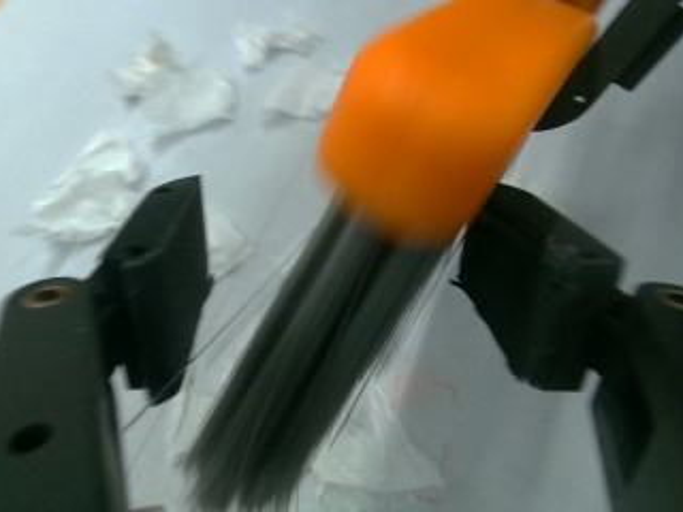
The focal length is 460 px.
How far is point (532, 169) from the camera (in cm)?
21.6
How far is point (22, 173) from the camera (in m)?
0.272
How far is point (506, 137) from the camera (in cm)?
7.4
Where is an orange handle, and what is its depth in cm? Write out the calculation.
Pixel: (453, 80)
Opposite edges: (368, 45), (518, 146)
Size in pixels = √((518 − 368)² + (146 − 45)²) = 181 px
Actual size ≈ 3.0 cm
Distance from the camera = focal length × actual size / size in pixels = 460 × 3.0 / 181 = 7.6 cm
